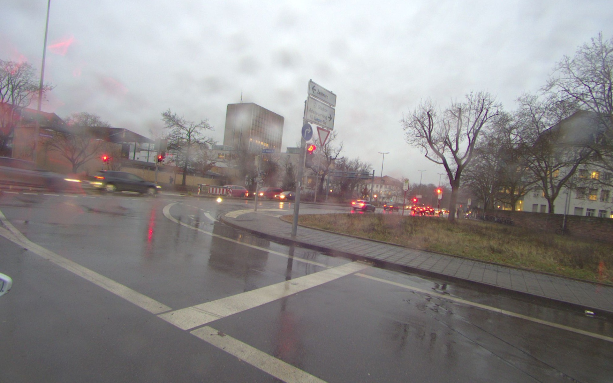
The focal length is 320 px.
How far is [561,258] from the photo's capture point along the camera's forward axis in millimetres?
10565

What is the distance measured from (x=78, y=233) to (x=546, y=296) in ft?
34.7

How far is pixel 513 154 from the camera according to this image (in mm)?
44094

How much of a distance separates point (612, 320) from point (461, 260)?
395 cm

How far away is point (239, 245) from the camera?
872 cm

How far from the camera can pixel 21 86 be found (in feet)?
33.1

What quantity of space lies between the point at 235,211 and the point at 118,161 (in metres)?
38.9

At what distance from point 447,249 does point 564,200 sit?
203 ft

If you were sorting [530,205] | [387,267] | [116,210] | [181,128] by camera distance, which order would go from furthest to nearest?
[530,205]
[181,128]
[116,210]
[387,267]

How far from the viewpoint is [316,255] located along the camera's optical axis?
28.2 feet

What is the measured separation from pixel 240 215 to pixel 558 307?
508 inches

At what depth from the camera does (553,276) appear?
8735 mm

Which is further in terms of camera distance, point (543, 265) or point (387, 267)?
point (543, 265)

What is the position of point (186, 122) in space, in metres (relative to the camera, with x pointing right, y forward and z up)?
(-21.24, 55.33, 13.17)

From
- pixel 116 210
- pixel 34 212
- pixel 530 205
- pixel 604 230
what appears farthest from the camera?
pixel 530 205

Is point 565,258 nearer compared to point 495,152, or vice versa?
point 565,258

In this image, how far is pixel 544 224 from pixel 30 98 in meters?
48.6

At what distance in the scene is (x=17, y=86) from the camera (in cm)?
1003

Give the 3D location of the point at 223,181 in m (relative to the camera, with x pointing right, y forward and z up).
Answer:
(-20.08, 75.27, 4.36)

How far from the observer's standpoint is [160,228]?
965 centimetres

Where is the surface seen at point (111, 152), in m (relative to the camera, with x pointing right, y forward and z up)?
(-26.82, 43.01, 6.27)

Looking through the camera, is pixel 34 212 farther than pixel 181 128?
No

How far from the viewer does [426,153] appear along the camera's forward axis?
27.5 metres
